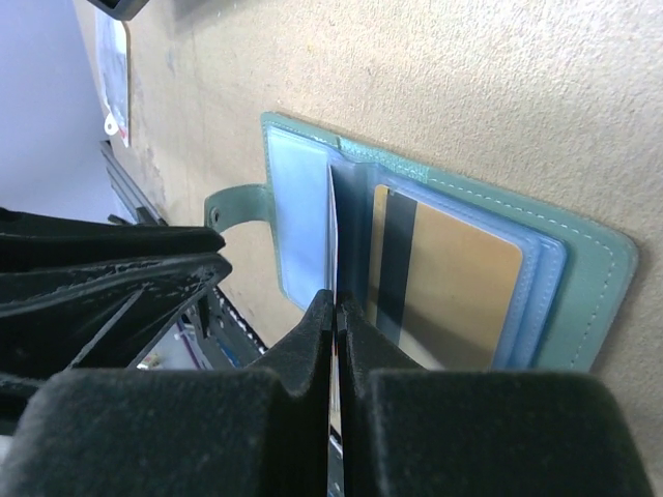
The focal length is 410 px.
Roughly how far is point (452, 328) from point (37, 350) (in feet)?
0.502

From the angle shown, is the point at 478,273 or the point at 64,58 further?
the point at 64,58

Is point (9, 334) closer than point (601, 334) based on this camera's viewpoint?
No

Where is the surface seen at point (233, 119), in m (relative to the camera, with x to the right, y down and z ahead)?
(-0.059, -0.075, 0.227)

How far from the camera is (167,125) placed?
0.333m

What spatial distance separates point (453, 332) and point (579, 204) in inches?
2.32

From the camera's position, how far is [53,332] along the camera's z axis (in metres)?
0.154

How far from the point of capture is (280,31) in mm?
166

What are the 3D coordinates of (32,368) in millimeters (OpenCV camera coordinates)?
(-114, 42, 149)

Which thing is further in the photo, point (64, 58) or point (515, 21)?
point (64, 58)

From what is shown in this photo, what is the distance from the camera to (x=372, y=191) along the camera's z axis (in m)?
0.145

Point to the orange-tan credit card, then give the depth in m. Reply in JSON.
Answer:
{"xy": [456, 280], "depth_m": 0.126}

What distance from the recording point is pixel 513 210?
0.346 ft

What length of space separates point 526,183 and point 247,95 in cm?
15.4

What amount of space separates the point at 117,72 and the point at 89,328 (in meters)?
0.334

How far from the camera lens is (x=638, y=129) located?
80mm

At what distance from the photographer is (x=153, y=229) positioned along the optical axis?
0.569 feet

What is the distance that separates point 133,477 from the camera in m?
0.029
